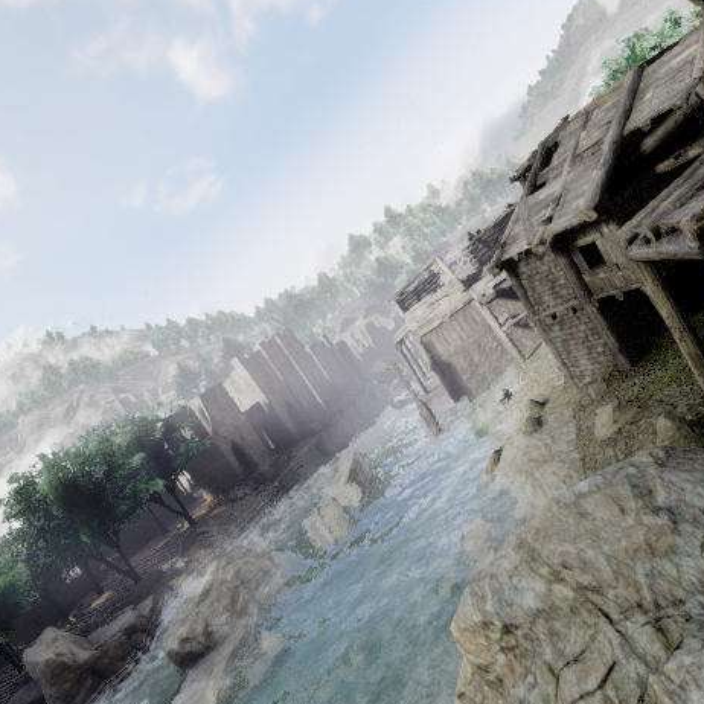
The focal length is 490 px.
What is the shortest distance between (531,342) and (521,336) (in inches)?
29.3

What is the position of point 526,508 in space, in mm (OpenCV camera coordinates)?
(5876, 5393, 17050)

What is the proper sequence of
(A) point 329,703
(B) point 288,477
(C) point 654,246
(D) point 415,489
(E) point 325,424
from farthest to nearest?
(E) point 325,424, (B) point 288,477, (D) point 415,489, (A) point 329,703, (C) point 654,246

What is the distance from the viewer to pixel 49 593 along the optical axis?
37.6 m

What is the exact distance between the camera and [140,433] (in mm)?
41945

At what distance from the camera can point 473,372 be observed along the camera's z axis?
36.4 meters

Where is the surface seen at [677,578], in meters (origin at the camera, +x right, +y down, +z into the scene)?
(4.64, 3.28, 7.33)

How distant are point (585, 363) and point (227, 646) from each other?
18.5 metres

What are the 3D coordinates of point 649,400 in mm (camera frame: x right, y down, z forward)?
(9145, 1550, 15991)

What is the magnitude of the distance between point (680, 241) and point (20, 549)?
3914cm

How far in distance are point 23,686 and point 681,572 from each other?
3302 centimetres

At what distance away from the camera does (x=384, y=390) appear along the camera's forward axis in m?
65.0

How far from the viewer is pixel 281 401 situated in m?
59.5

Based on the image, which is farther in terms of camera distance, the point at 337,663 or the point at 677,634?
the point at 337,663

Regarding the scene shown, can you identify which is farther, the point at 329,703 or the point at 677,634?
the point at 329,703

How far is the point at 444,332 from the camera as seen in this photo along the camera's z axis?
36.3 meters

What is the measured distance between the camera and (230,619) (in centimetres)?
2085

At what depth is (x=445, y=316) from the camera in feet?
118

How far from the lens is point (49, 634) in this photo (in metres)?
24.5

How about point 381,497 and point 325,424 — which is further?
point 325,424

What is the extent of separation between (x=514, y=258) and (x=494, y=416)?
11.1m

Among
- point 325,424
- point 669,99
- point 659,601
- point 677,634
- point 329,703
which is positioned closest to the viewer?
point 677,634

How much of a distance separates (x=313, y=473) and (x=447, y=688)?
1280 inches
